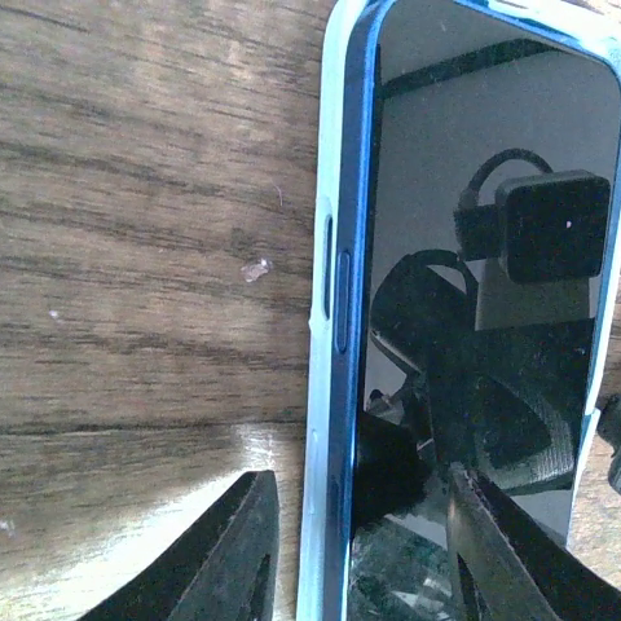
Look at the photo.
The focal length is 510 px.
camera depth of the phone case near x=571, y=26: 10.0 cm
jaw alignment to the phone case near x=571, y=26: 4.1 cm to the right / 8.2 cm up
